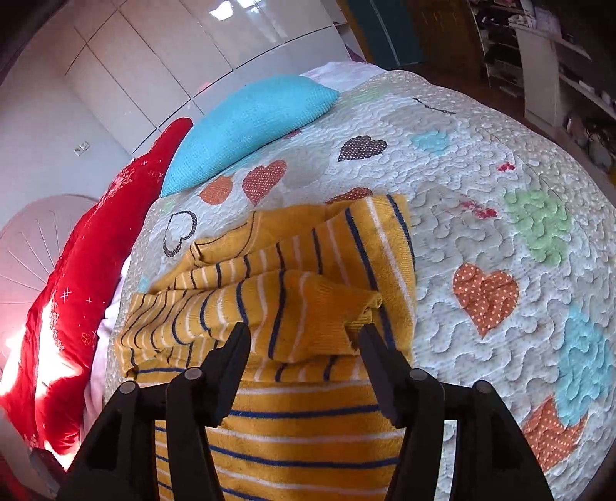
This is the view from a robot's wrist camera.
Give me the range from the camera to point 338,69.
69 centimeters
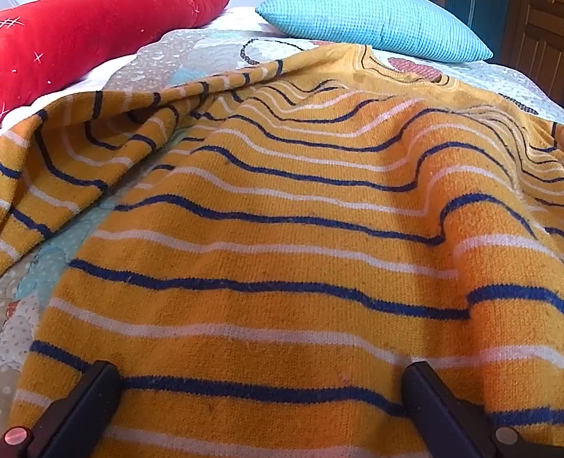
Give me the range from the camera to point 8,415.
7 centimeters
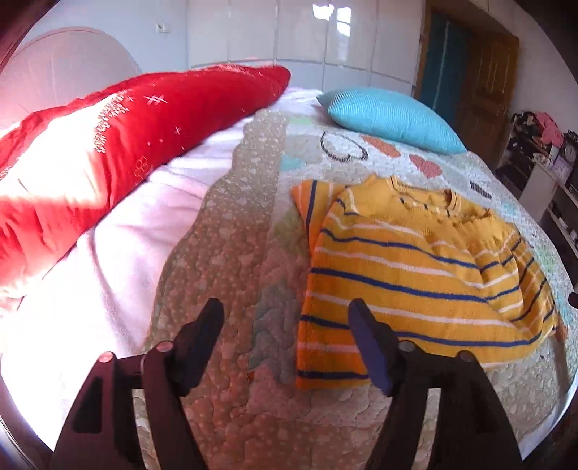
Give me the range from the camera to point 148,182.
33 centimeters
